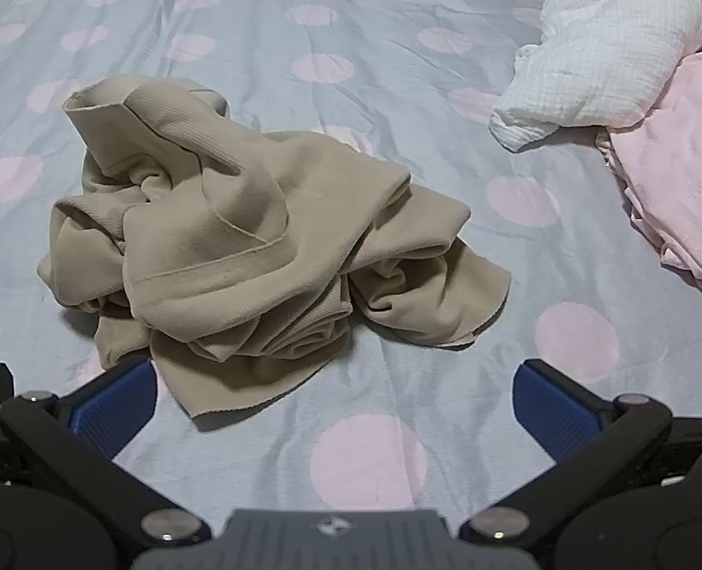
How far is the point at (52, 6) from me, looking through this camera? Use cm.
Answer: It's 69.8 centimeters away.
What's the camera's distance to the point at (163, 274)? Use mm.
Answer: Close to 299 millimeters.
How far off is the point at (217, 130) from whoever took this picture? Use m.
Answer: About 0.314 meters from the camera.
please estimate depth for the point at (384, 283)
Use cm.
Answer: It's roughly 36.1 centimeters from the lens.
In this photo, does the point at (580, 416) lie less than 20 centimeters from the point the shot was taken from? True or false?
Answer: True
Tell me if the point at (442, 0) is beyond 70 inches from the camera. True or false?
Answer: False
